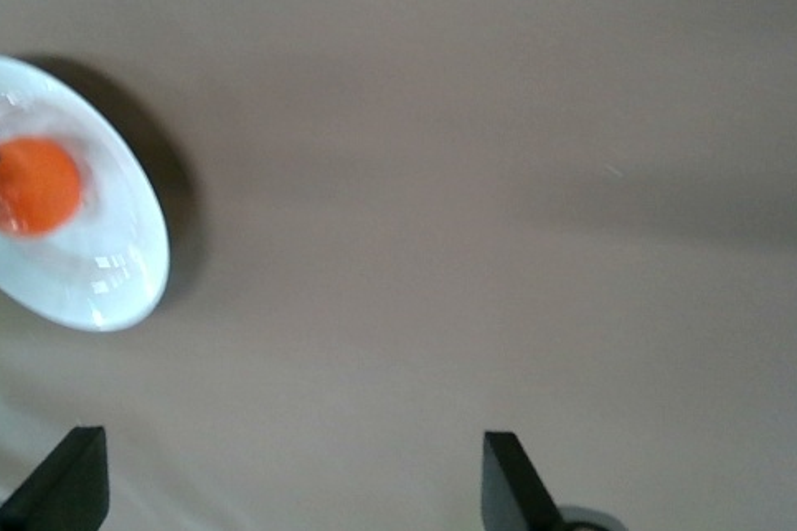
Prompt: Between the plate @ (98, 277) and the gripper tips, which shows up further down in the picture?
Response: The gripper tips

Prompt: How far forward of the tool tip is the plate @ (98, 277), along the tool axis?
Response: 35.1 cm

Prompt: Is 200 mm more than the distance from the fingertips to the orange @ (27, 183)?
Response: No

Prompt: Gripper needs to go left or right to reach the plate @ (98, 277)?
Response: Left

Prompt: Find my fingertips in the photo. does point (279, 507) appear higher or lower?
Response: Lower

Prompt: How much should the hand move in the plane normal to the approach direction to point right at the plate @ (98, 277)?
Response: Left 18.3 cm and down 3.3 cm

